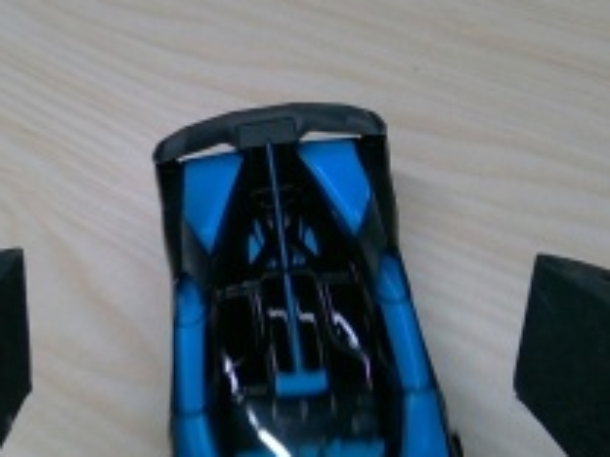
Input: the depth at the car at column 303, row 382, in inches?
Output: I'd say 5.8 inches.
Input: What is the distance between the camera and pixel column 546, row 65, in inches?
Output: I'd estimate 9.8 inches.
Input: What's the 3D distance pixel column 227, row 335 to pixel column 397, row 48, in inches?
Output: About 5.9 inches, straight-line.
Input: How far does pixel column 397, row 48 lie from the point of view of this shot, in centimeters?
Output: 25.6 centimeters from the camera.
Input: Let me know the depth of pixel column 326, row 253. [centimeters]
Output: 16.9 centimeters or so.
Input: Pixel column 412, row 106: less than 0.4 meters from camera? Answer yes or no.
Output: Yes
